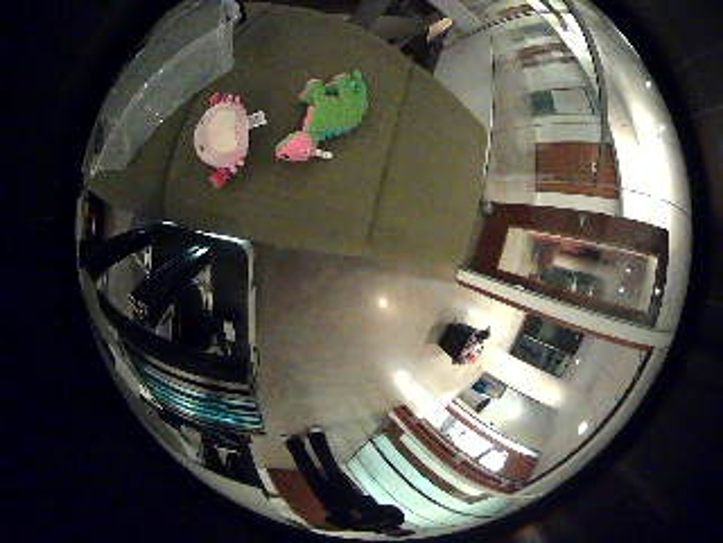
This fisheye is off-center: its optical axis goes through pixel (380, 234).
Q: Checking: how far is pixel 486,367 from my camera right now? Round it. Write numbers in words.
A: nine feet
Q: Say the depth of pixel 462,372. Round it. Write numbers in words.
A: seven feet
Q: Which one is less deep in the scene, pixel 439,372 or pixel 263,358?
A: pixel 263,358
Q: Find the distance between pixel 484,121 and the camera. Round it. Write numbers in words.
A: six feet
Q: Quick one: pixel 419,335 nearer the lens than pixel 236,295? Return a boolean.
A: false
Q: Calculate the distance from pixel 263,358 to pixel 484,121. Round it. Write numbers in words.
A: eleven feet
